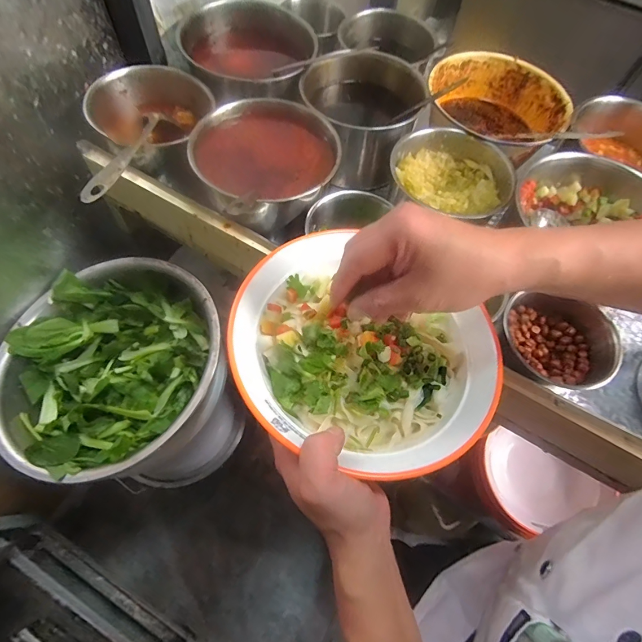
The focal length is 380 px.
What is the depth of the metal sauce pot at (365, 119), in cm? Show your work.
Edges: (363, 49), (363, 190)
Actual size ~ 20.8 cm
Size in the image = 190 - 49 = 141 px
Distance from the camera = focal length * actual size / size in the image = 380 * 20.8 / 141 = 56.1 cm
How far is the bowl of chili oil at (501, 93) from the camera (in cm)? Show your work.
Edges: (430, 72), (568, 124)
Actual size ~ 22.4 cm
Size in the image = sqrt((568 - 430)**2 + (124 - 72)**2) = 147 px
Distance from the camera = focal length * actual size / size in the image = 380 * 22.4 / 147 = 57.9 cm
